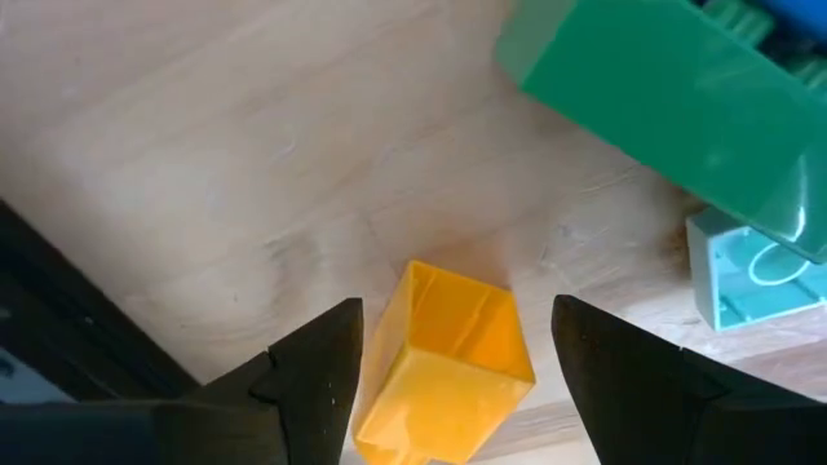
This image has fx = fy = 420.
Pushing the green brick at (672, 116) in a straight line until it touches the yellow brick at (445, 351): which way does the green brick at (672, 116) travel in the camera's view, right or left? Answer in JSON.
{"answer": "left"}
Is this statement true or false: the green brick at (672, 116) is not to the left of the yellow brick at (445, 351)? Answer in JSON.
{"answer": "true"}
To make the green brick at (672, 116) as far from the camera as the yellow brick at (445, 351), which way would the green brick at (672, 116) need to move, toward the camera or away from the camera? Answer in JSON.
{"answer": "away from the camera"}
